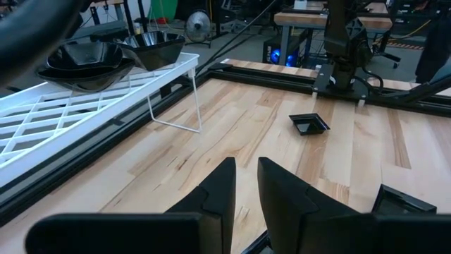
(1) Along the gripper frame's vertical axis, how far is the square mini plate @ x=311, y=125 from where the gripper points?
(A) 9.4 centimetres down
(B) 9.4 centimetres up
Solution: A
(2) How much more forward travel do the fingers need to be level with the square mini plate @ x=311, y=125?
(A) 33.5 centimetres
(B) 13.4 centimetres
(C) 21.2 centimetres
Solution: A
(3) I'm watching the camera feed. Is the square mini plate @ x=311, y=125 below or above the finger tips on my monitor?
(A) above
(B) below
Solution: A
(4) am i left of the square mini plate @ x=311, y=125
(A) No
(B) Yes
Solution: B
